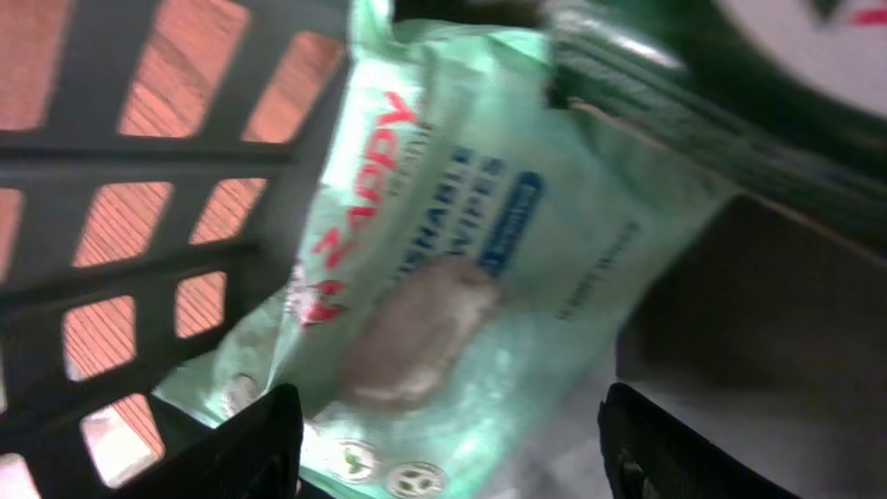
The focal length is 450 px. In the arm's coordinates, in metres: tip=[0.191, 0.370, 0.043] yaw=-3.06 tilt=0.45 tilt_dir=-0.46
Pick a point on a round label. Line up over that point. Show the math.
Round label: pixel (821, 36)
Where the gripper would land: (441, 409)
Gap right in the picture ≈ 0.050 m
Gap up in the picture ≈ 0.066 m
Picture right, in the arm's axes = (cos(yaw), sin(yaw)) = (cos(-3.06), sin(-3.06)) = (-0.997, -0.082)
Picture up, in the arm's axes = (-sin(yaw), cos(yaw)) = (0.082, -0.997)
Move = gap right · picture right + gap up · picture up = 0.050 · (-0.997, -0.082) + 0.066 · (0.082, -0.997) = (-0.044, -0.070) m
Goal = tip + move = (0.191, 0.370) + (-0.044, -0.070) = (0.147, 0.300) m
Distance to move = √((-0.044)² + (-0.070)²) = 0.083 m
Already lined up (within 0.02 m)? 0.083 ≥ 0.02, so no
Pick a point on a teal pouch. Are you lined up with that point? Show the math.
Teal pouch: pixel (466, 173)
Where the gripper would land: (441, 409)
Gap right in the picture ≈ 0.007 m
Gap up in the picture ≈ 0.050 m
Picture right, in the arm's axes = (cos(yaw), sin(yaw)) = (cos(-3.06), sin(-3.06)) = (-0.997, -0.082)
Picture up, in the arm's axes = (-sin(yaw), cos(yaw)) = (0.082, -0.997)
Move = gap right · picture right + gap up · picture up = 0.007 · (-0.997, -0.082) + 0.050 · (0.082, -0.997) = (-0.003, -0.050) m
Goal = tip + move = (0.191, 0.370) + (-0.003, -0.050) = (0.188, 0.320) m
Distance to move = √((-0.003)² + (-0.050)²) = 0.050 m
Lined up (within 0.02 m)? 0.050 ≥ 0.02, so no
